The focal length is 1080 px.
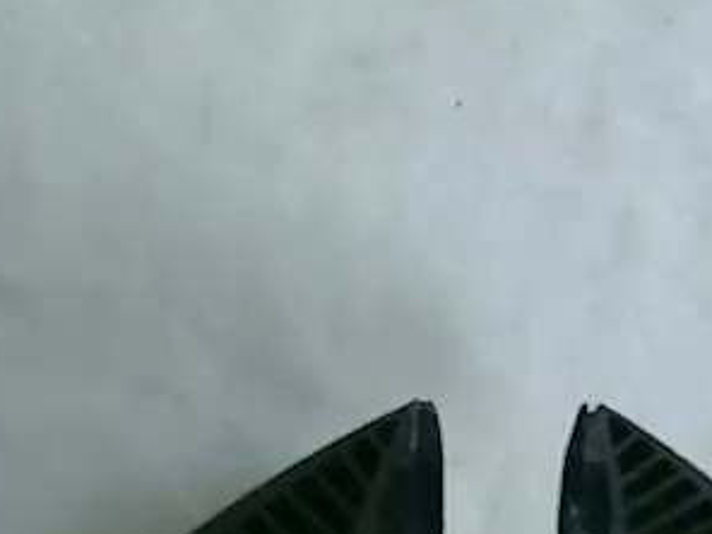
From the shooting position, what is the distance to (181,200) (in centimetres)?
16.2

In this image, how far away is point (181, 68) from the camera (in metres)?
0.163

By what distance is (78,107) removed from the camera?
0.160 metres

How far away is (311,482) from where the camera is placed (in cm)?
11.5

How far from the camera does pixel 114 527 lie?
6.29 inches
